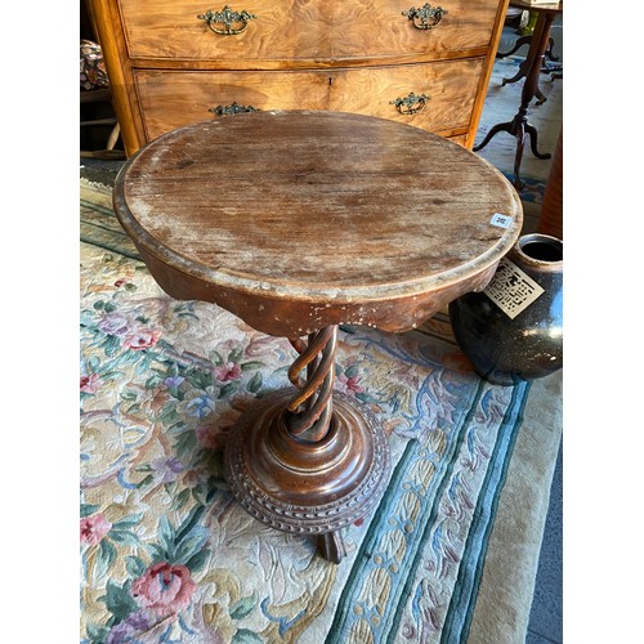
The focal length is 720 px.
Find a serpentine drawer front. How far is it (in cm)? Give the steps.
Position in the image: (316, 92)
Edges: (138, 94), (475, 89)
Size in pixels = √((475 − 138)² + (94 − 89)²) = 337 px
Physical size ≈ 83.7 cm
Depth = focal length × physical size / size in pixels = 720 × 83.7 / 337 = 178.8 cm
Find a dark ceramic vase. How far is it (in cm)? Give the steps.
Position in the image: (515, 314)
Edges: (491, 381), (546, 235)
Size in pixels = √((546 − 491)² + (381 − 235)²) = 156 px
Physical size ≈ 34.4 cm
Depth = focal length × physical size / size in pixels = 720 × 34.4 / 156 = 158.8 cm
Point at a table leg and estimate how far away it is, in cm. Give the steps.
Position in the image: (309, 452)
Edges: (312, 334), (320, 553)
Size in pixels = √((320 − 312)² + (553 − 334)²) = 219 px
Physical size ≈ 42.0 cm
Depth = focal length × physical size / size in pixels = 720 × 42.0 / 219 = 138.1 cm
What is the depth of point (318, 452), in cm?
139.4
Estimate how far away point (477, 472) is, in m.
1.515
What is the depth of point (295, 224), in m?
1.087
